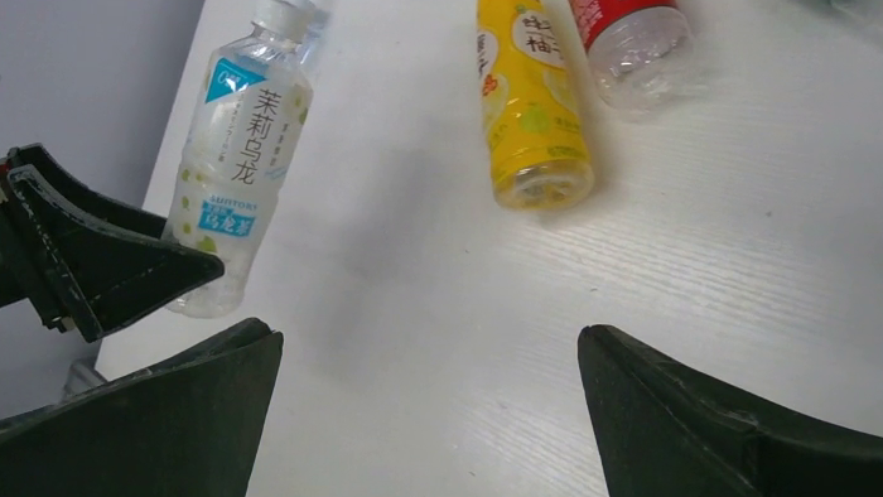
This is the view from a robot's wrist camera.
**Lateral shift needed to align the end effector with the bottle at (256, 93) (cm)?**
10.3cm left

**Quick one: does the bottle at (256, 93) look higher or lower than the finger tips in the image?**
higher

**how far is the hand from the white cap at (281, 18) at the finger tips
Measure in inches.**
approximately 10.1in

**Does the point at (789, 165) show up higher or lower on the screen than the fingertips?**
higher

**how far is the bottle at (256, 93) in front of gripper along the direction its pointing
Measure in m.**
approximately 0.196m

